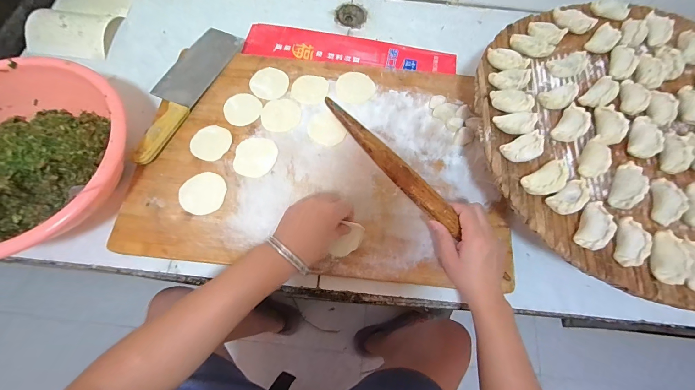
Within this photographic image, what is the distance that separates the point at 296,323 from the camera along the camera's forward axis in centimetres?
101.2

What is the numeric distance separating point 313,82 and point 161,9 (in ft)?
1.184

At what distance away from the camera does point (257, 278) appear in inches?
12.41

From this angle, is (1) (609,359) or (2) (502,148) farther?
(1) (609,359)

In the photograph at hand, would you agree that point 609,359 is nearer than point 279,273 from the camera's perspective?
No

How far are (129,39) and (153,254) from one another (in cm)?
43.1

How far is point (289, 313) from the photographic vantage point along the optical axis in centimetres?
98.7

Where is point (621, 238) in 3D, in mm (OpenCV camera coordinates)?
(301, 48, 337)

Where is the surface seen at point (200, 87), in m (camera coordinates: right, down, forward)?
(-0.247, -0.180, 0.516)

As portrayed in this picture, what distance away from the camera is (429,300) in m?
0.438

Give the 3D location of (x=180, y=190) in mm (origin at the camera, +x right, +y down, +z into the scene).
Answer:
(-248, -6, 456)

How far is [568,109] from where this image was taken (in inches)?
15.63

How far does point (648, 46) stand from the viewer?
45.9 cm

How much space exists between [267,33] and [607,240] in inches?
24.71

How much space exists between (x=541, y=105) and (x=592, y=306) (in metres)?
0.292

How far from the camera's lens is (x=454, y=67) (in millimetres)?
591

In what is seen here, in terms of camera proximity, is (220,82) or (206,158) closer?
(206,158)

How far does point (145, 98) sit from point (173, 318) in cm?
41.3

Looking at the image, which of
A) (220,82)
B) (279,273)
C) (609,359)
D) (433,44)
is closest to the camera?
(279,273)

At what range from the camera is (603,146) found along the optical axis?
372 mm

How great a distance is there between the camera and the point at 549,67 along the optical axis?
42.9cm

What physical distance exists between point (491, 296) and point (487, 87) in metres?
0.275

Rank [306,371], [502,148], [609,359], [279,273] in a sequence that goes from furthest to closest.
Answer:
[609,359] → [306,371] → [502,148] → [279,273]
